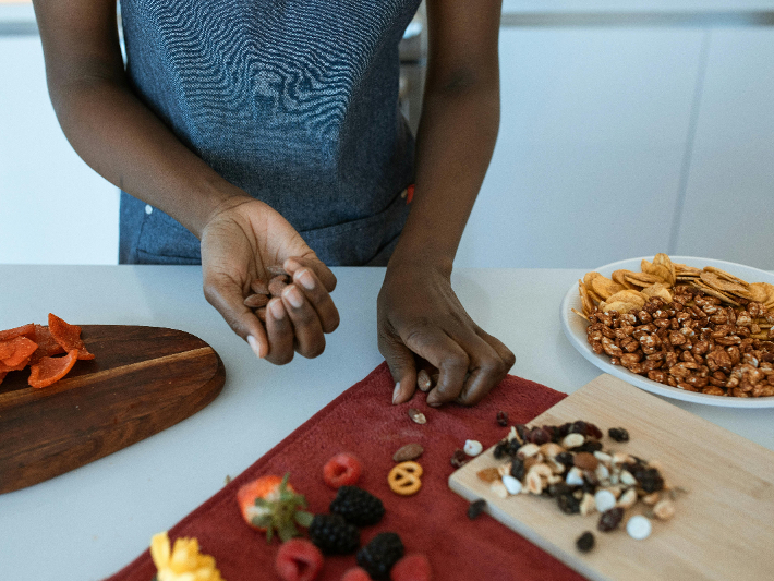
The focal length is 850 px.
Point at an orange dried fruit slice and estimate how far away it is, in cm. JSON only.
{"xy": [0, 336], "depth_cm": 70.8}
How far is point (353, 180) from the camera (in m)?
0.91
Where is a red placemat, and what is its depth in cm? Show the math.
Pixel: (403, 515)
Edge pixels: (109, 580), (564, 394)
Apparent size = sqrt((564 - 109)**2 + (580 - 394)**2) = 492 px
Real size ~ 33.0 cm
Distance from the camera = focal length * real size / apparent size = 850 * 33.0 / 492 = 57.0 cm
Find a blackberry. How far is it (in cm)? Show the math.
Pixel: (358, 506)
Edge pixels: (335, 498), (383, 516)
Apparent size = sqrt((383 - 335)**2 + (516 - 498)**2) = 51 px
Real size ~ 3.2 cm
Distance from the camera = focal length * real size / apparent size = 850 * 3.2 / 51 = 53.3 cm
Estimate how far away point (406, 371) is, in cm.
66.1
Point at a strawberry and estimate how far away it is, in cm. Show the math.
Pixel: (273, 507)
Edge pixels: (241, 487), (307, 525)
Apparent size = sqrt((307 - 241)**2 + (525 - 487)**2) = 76 px
Real size ~ 4.8 cm
Distance from the camera = focal length * real size / apparent size = 850 * 4.8 / 76 = 53.7 cm
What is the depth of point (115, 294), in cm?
85.3
